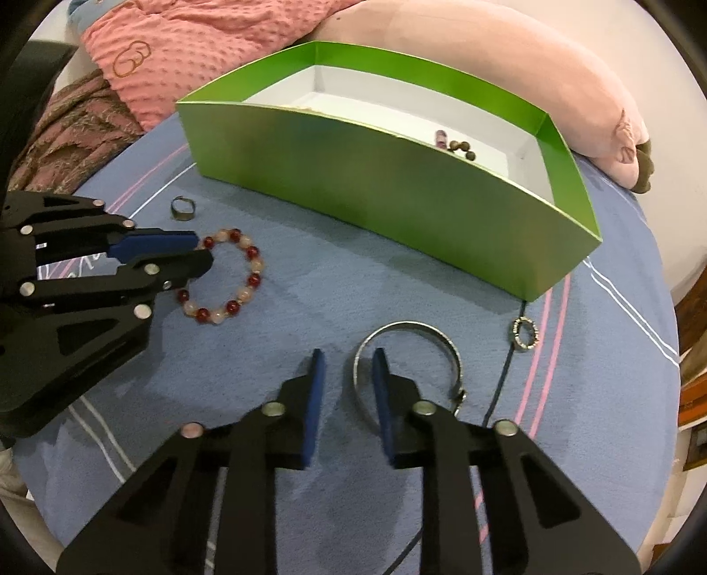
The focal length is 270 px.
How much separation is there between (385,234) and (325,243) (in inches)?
1.46

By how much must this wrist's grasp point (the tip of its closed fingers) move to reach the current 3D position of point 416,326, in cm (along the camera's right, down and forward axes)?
(3.4, -1.7, 1.2)

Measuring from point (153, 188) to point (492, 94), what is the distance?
338mm

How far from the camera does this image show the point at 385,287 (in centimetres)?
15.2

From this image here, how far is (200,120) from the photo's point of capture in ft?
0.443

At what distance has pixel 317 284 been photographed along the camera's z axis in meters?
0.149

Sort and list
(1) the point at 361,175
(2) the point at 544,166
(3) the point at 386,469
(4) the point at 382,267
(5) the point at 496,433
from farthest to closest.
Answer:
(2) the point at 544,166 → (4) the point at 382,267 → (1) the point at 361,175 → (3) the point at 386,469 → (5) the point at 496,433

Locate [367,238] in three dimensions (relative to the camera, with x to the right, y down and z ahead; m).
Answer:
(0.012, -0.031, 0.167)

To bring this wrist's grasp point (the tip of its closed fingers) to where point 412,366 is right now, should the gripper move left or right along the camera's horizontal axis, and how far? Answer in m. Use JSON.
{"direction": "right", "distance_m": 0.031}

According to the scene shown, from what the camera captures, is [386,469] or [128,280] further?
[386,469]

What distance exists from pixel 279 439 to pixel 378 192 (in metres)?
0.123

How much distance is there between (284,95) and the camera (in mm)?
232

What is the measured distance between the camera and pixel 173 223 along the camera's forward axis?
16.4cm

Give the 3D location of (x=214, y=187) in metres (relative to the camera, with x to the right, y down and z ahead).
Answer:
(-0.104, -0.078, 0.182)

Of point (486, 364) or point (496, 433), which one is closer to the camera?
point (496, 433)

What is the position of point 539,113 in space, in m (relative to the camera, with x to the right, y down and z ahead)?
(0.199, -0.182, 0.186)

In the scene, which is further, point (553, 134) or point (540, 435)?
point (553, 134)

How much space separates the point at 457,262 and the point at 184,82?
1.218 ft

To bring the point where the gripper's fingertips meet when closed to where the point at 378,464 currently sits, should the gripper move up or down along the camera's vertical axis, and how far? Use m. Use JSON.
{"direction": "down", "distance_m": 0.045}

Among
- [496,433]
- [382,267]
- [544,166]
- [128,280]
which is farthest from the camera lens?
[544,166]

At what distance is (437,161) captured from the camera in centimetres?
10.8

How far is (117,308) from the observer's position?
7.2 centimetres

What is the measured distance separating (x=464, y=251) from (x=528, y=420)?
4.25 inches

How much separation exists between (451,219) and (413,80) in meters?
0.208

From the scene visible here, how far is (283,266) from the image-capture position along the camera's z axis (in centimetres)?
15.3

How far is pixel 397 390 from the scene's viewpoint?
0.293 ft

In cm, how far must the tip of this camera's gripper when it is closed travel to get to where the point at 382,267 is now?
6.0
